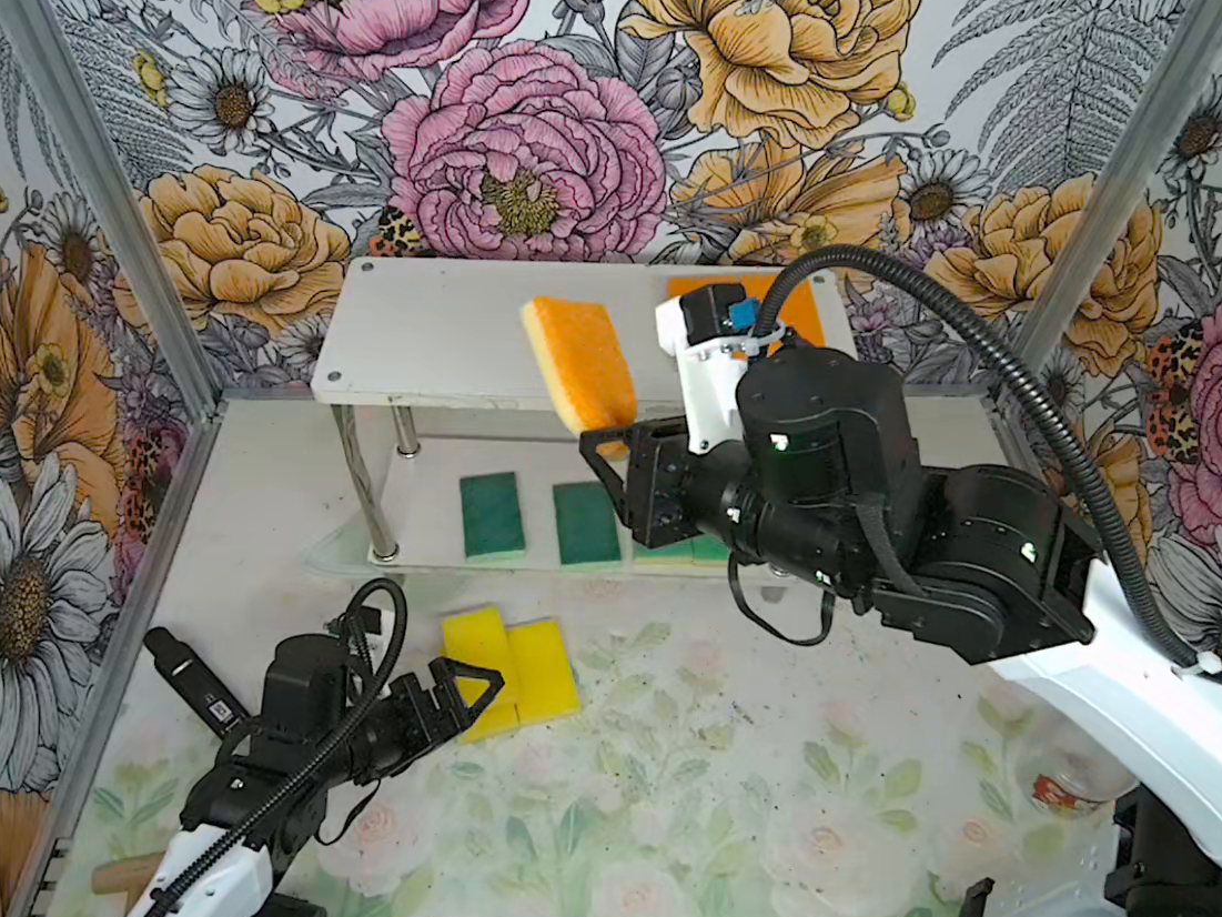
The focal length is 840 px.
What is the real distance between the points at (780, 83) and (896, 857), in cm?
82.8
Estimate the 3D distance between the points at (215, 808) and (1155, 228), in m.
1.134
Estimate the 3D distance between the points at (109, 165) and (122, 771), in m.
0.684
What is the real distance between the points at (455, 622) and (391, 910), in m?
0.297
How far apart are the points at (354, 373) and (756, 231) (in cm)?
58.0
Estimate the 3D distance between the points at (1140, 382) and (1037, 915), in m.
0.695
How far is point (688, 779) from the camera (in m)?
0.878
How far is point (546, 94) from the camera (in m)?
0.956
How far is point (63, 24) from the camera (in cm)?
88.9
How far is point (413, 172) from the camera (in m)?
1.022
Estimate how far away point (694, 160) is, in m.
1.013
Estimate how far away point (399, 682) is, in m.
0.727
